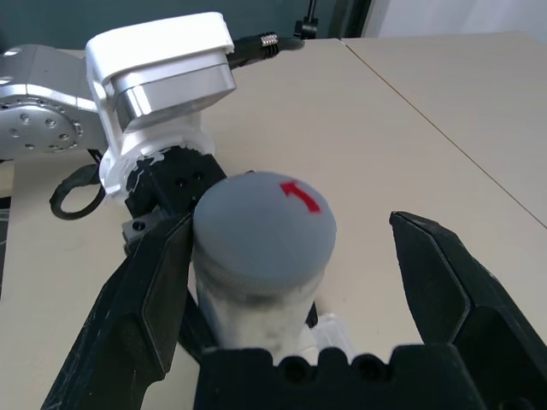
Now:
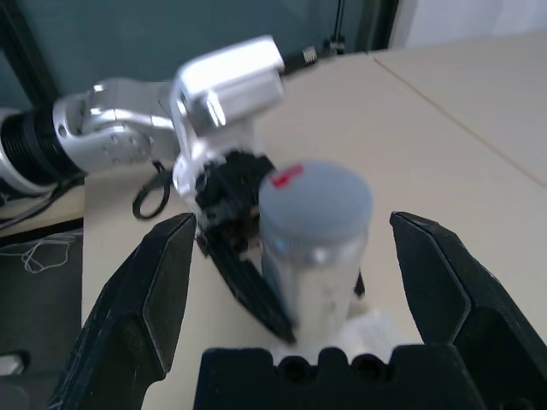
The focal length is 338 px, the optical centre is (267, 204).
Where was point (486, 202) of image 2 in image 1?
[447, 203]
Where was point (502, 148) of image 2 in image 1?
[466, 149]
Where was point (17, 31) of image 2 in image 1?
out of view
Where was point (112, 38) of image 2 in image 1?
out of view
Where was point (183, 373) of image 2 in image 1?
hidden
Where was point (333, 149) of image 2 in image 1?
[300, 139]
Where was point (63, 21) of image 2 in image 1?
out of view
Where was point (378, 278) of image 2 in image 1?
[337, 279]
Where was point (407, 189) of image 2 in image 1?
[371, 186]
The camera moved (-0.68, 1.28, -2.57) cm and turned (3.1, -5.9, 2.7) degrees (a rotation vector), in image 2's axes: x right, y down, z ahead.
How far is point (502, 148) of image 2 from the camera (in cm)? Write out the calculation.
Match in image 1: (466, 149)
Lens distortion: small
Without the rotation = (466, 149) rotated by (-3.1, 5.9, -2.7) degrees = (511, 154)
Disparity in x = 511 − 502 = 9 px, too small to triangulate
Depth ≈ 52.4 cm
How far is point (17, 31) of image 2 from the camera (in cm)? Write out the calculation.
Match in image 1: out of view, so can't triangulate
Depth ≈ 92.1 cm
